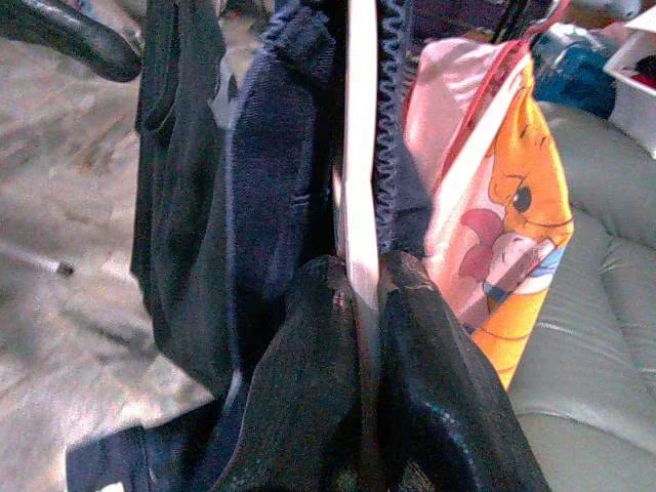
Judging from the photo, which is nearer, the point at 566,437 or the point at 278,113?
the point at 278,113

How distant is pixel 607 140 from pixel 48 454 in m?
1.223

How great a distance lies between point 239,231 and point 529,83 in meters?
0.366

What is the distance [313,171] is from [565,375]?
1.791 ft

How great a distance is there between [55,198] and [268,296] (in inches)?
49.64

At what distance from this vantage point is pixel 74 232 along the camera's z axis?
1044mm

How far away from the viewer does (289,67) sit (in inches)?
3.37

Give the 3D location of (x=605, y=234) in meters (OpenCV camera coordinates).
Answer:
(0.562, -0.013, 0.831)

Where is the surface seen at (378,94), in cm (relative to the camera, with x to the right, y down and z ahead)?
(1.1, -3.0, 8.6)

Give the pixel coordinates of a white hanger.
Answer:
(362, 154)

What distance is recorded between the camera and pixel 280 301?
109 millimetres

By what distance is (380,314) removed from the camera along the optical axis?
2.96 inches

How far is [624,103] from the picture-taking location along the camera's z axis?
97.1 cm

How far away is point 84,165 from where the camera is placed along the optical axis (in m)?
1.253

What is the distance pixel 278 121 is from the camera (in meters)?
0.092

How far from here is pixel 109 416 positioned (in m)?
0.755

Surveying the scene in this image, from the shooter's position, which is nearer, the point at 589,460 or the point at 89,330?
the point at 589,460

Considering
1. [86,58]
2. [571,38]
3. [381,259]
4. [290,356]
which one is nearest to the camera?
[290,356]
